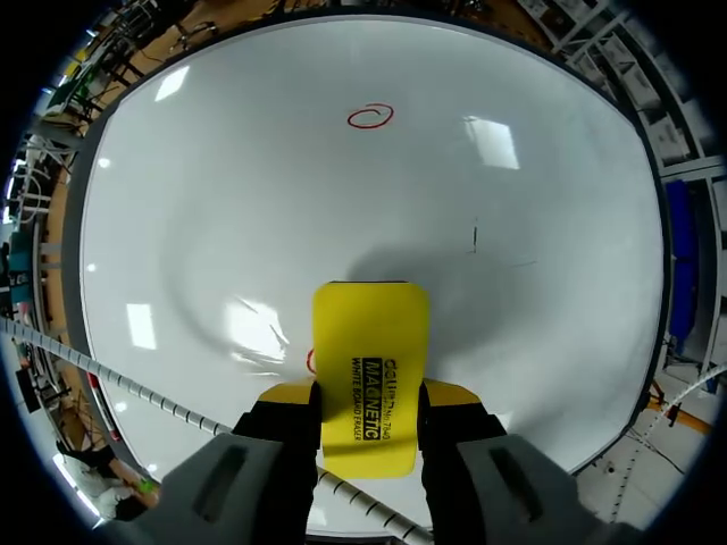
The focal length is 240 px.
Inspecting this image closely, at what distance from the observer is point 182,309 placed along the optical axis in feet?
0.46

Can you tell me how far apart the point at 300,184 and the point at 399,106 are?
91 mm

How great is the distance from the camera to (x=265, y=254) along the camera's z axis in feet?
0.46

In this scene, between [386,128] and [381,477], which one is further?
[386,128]

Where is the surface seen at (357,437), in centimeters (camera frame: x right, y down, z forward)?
(-0.6, 7.8, 9.8)

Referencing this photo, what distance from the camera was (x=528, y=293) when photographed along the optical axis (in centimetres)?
14.9

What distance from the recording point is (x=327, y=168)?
0.14 meters

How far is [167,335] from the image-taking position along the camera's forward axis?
141 mm

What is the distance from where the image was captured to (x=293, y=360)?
0.478 feet

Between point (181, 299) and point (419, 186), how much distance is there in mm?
190

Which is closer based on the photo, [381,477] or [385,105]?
[381,477]

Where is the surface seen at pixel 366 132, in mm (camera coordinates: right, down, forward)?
(-2, -97, 139)

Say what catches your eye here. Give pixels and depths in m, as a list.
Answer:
- whiteboard [558,181]: 0.145 m
- eraser [370,346]: 0.099 m

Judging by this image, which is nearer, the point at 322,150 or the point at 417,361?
the point at 417,361

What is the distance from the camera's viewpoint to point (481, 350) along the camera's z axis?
15.0 centimetres

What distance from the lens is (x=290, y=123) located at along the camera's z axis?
0.14 metres

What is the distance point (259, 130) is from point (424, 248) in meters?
0.14
